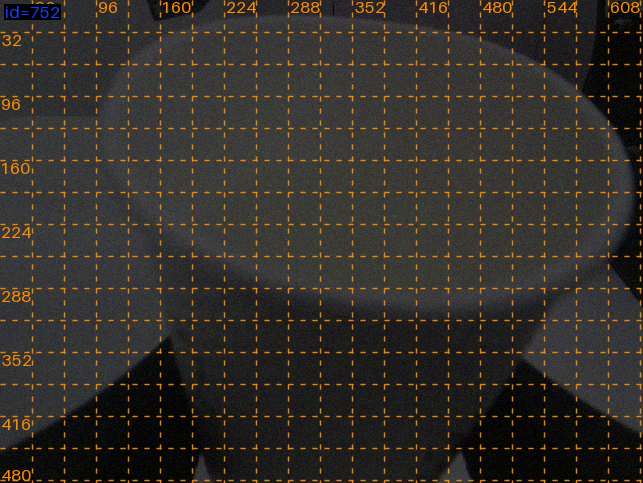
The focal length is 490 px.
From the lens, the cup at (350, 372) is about 6 cm away.
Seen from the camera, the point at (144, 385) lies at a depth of 9 cm.
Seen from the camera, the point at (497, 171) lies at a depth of 11 cm.
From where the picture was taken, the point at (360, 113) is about 12 cm away.
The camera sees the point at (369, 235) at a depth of 13 cm.
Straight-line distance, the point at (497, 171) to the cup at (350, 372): 6 cm.
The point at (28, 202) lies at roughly 45 cm from the camera.
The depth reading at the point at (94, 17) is 65 cm.
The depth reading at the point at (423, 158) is 12 cm.
